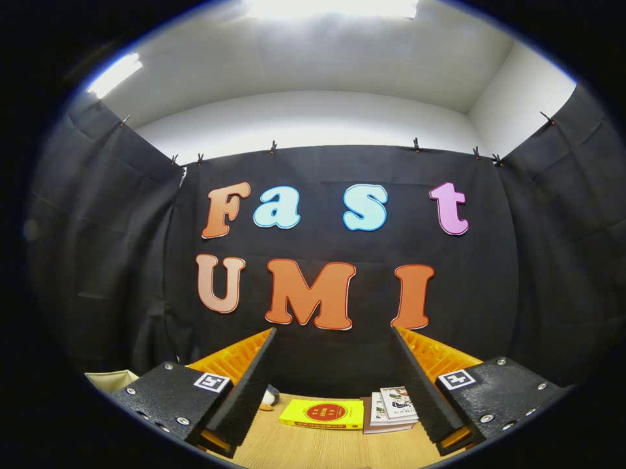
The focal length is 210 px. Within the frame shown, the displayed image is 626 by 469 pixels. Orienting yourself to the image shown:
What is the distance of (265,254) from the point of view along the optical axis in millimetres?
919

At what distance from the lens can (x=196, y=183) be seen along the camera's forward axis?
4.001 ft

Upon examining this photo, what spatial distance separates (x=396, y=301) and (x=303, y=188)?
0.715 m

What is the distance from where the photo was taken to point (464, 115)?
1483 mm

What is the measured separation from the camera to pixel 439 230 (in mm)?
812

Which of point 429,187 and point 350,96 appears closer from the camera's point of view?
point 429,187

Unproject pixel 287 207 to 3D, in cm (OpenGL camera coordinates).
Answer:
(-12.1, 14.5, -98.6)

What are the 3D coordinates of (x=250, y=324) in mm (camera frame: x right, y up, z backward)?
(-279, -437, -823)

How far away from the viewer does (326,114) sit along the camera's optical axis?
1559 millimetres

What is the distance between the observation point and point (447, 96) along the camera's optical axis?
138.1cm

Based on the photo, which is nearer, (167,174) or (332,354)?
(332,354)

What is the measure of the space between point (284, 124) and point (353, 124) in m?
0.558

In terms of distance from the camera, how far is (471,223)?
0.793 metres

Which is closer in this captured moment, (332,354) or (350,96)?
(332,354)

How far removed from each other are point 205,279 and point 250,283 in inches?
10.66

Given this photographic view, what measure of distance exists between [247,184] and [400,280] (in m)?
0.934

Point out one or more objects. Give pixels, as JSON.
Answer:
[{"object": "shoe", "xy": [268, 397]}, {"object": "yellow book", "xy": [322, 413]}]

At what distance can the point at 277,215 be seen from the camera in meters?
0.979
